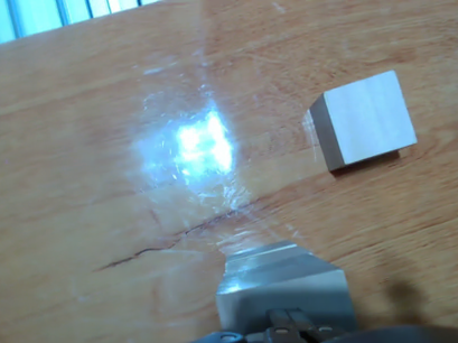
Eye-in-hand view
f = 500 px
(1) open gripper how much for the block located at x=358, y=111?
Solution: Roughly 73 millimetres.
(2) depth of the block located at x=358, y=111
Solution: It's about 398 millimetres away.
